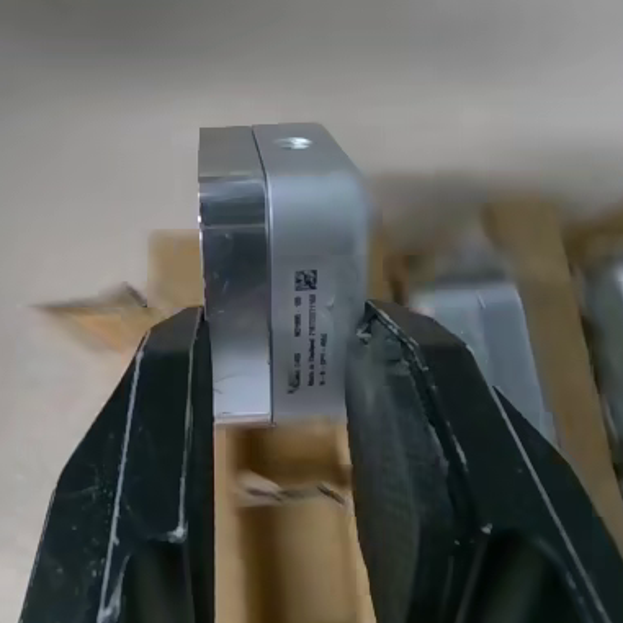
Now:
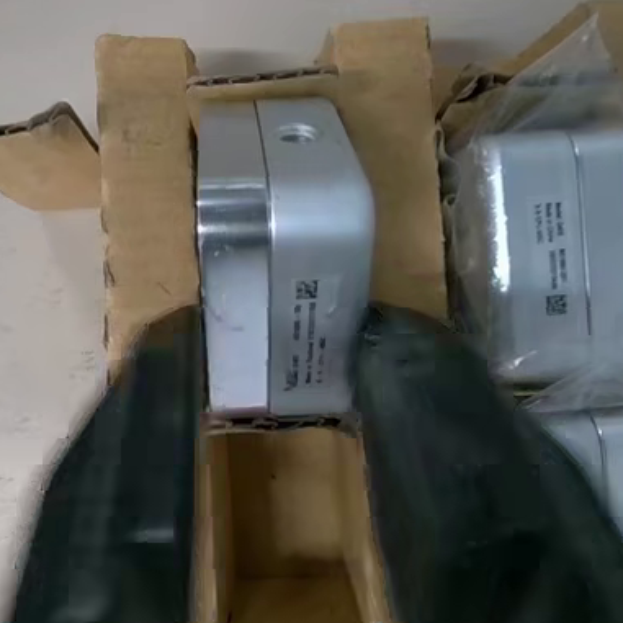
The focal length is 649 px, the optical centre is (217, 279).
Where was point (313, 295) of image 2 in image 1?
moved
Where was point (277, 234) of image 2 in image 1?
moved
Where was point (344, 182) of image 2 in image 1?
moved
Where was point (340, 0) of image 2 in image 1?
hidden
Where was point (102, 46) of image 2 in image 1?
[151, 244]
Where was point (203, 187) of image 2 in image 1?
moved
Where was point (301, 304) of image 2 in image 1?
moved
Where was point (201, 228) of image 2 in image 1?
moved
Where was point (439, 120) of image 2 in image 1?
[391, 282]
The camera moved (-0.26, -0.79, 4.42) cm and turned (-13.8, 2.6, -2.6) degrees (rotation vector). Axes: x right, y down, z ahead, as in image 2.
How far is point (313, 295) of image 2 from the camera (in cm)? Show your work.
Same point in image 1: it moved, so can't triangulate
Estimated depth ≈ 8.6 cm
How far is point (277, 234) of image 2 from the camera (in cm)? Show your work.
Same point in image 1: it moved, so can't triangulate
Estimated depth ≈ 8.2 cm
